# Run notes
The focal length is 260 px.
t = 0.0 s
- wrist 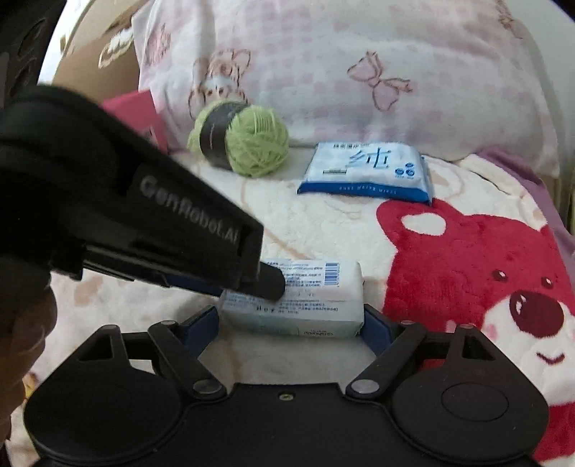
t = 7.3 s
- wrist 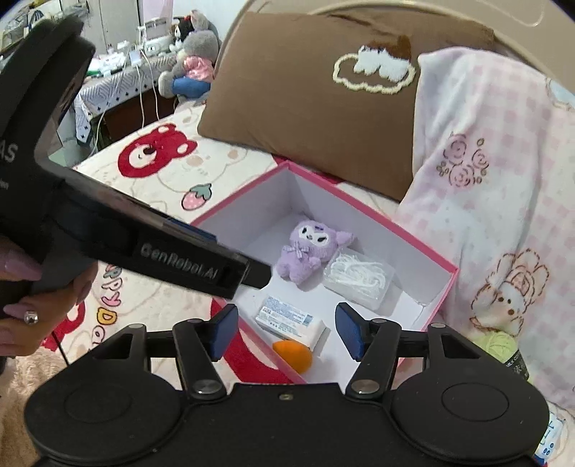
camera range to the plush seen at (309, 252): 38 cm
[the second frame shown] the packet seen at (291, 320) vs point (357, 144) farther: point (357, 144)
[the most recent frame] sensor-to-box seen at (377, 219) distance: 32 cm
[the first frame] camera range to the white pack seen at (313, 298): 14 cm
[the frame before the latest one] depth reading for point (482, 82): 20 cm
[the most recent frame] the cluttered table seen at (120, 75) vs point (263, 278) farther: the cluttered table seen at (120, 75)
